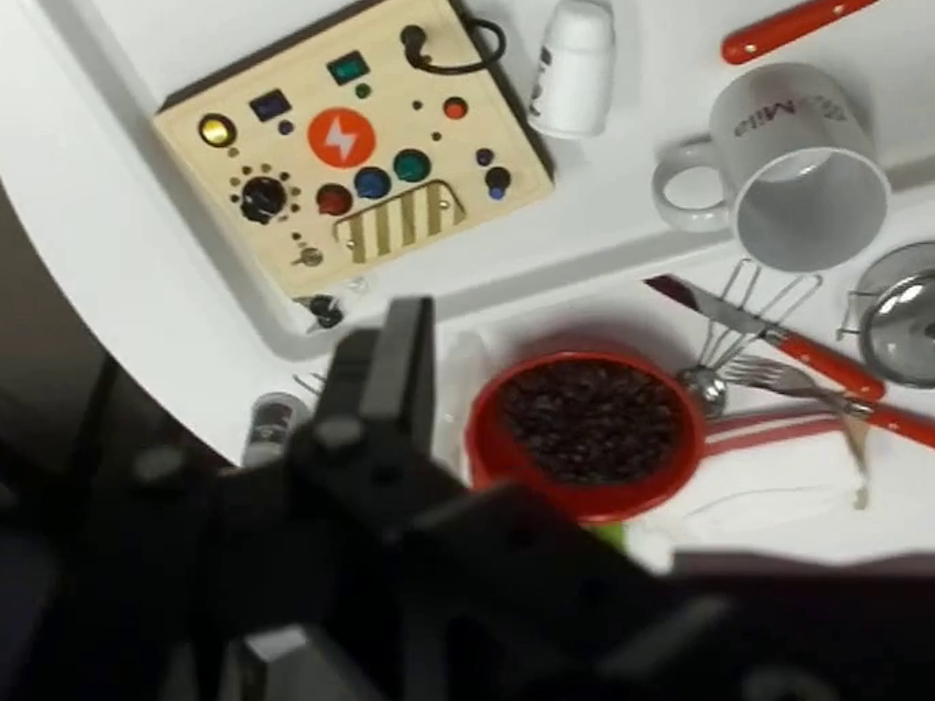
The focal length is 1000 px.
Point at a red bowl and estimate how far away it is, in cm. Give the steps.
Location: (600, 503)
Endpoints: (465, 437), (703, 437)
Size in the image = 703 − 465 = 238 px
Actual size ≈ 16.9 cm
Depth = focal length × actual size ÷ size in the image = 1000 × 16.9 ÷ 238 = 71.0 cm
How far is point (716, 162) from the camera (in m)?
0.592
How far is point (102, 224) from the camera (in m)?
0.671
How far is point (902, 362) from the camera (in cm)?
67.6
